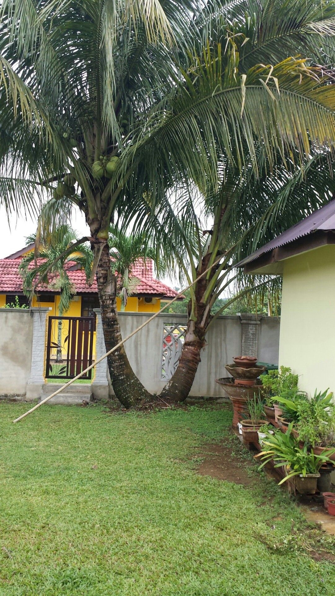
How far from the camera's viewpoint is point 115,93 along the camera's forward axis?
6.14 meters

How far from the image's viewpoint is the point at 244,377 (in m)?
6.20

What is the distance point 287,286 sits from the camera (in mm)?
5512

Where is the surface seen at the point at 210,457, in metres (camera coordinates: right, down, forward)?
(0.49, 1.85, 5.08)

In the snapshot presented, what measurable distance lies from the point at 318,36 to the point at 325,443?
4936 millimetres

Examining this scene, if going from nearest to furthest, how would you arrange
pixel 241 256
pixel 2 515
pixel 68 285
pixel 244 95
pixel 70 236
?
pixel 2 515, pixel 244 95, pixel 241 256, pixel 70 236, pixel 68 285

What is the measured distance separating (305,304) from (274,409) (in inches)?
48.1

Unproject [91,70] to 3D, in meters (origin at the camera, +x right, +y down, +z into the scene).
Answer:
(-1.05, -3.12, 6.01)

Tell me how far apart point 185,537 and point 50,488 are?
143cm

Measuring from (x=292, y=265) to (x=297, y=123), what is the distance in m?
1.63

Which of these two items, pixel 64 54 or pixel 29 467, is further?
pixel 64 54

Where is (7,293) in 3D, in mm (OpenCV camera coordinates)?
(-6191, -162, 16969)

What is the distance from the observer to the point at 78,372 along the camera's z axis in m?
8.58

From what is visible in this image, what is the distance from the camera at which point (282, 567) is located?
9.13 ft

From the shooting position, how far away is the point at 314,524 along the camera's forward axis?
3.32 meters

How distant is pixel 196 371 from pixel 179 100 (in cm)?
476

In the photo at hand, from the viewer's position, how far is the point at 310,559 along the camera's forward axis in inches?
113

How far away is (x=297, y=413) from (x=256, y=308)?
4634mm

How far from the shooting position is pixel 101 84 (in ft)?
19.8

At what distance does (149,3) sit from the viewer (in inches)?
168

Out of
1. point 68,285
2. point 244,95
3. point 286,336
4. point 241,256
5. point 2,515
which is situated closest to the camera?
point 2,515

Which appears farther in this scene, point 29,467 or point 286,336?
point 286,336

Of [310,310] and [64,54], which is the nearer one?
[310,310]
